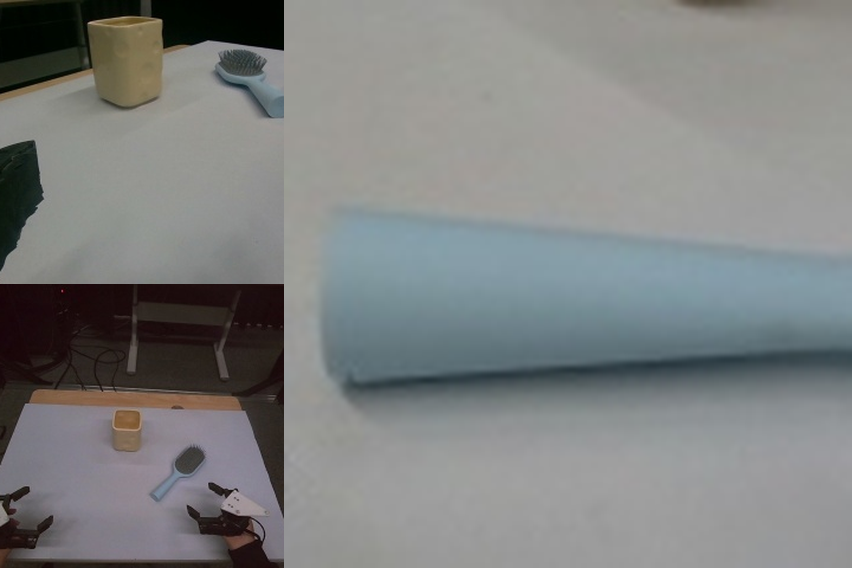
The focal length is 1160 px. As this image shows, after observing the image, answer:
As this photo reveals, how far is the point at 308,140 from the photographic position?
0.271 m

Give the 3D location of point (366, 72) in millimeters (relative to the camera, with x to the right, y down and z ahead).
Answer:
(-51, -54, 297)

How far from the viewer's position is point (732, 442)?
20.0cm

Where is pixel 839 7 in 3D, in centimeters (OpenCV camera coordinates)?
(8.0, -8.2, 33.6)

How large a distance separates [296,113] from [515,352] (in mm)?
109

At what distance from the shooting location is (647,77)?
0.980 feet

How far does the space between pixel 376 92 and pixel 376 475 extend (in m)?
0.124

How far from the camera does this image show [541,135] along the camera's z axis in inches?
10.86

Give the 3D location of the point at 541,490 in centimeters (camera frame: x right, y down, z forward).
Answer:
(-0.4, 3.4, 19.1)

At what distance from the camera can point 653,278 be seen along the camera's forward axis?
201 millimetres

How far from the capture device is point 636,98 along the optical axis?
0.953 feet

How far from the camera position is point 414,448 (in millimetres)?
198

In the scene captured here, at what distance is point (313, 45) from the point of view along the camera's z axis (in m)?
0.305

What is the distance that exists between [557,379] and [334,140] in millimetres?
94

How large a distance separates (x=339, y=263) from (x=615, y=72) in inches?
5.05

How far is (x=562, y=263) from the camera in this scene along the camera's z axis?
200 mm
